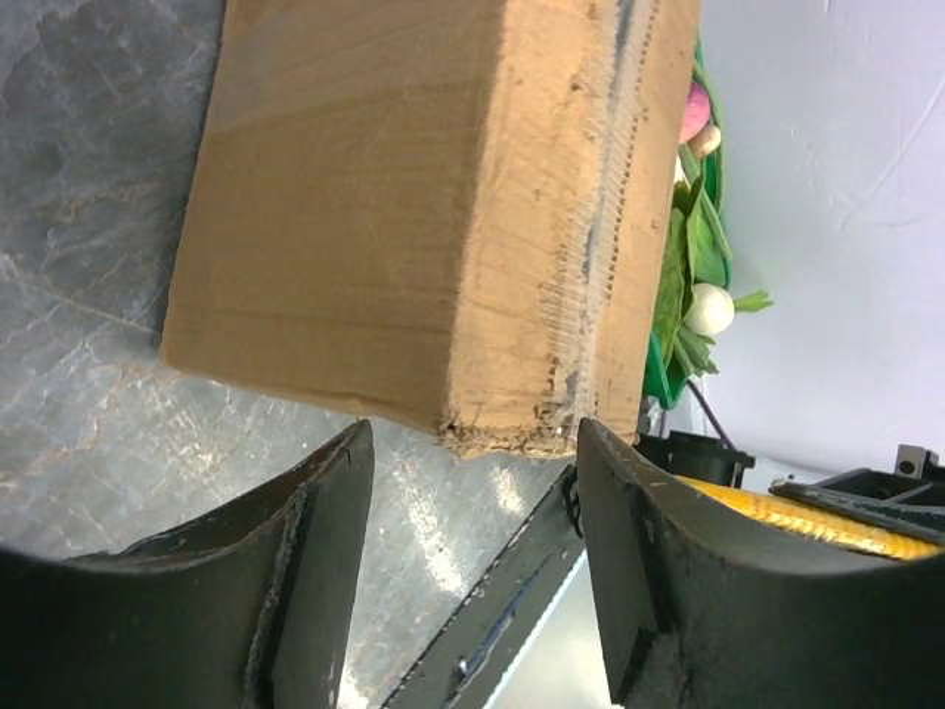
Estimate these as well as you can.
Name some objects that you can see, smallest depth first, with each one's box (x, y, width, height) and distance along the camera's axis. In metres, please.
brown cardboard box: [162, 0, 536, 455]; 0.167 m
green leafy vegetable: [675, 174, 29, 46]; 0.531 m
pink toy vegetable: [679, 81, 33, 62]; 0.550 m
green leafy vegetable: [654, 208, 37, 155]; 0.572 m
green leafy vegetable: [678, 143, 25, 40]; 0.620 m
white toy radish: [684, 284, 51, 53]; 0.641 m
green leafy vegetable: [700, 192, 32, 69]; 0.644 m
green leafy vegetable: [673, 340, 24, 40]; 0.655 m
green leafy vegetable: [676, 325, 42, 50]; 0.663 m
green leafy vegetable: [687, 205, 41, 83]; 0.664 m
green leafy vegetable: [734, 291, 40, 22]; 0.753 m

